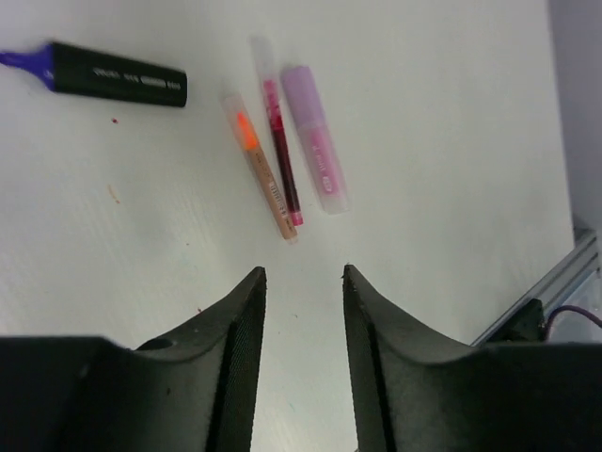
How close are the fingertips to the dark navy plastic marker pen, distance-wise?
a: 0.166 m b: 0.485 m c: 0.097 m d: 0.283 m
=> a
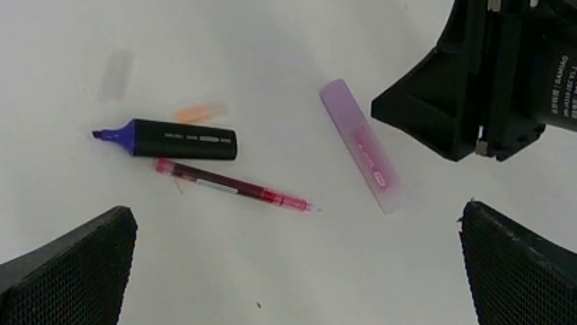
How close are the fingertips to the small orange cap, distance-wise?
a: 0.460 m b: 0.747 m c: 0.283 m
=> c
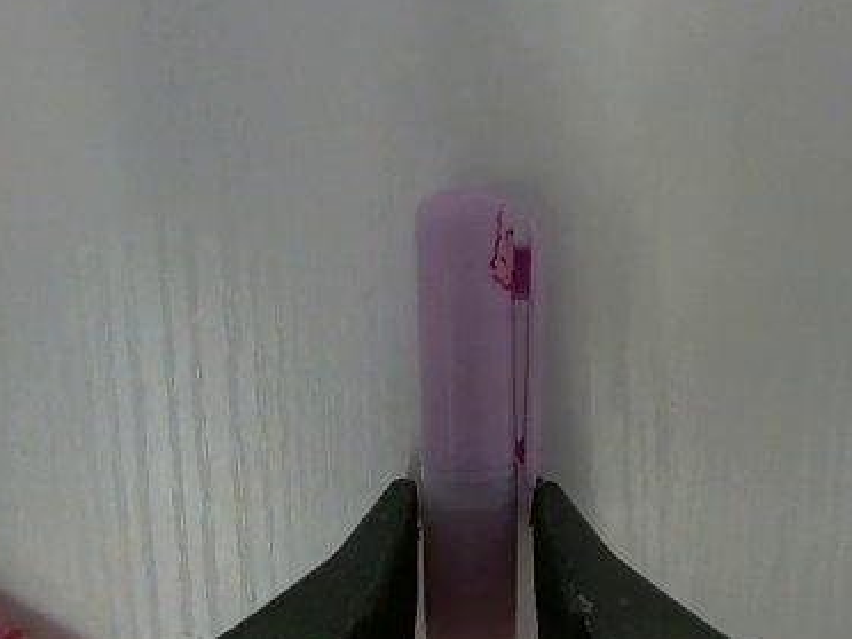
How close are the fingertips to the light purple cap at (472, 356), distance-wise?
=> 0.027 m
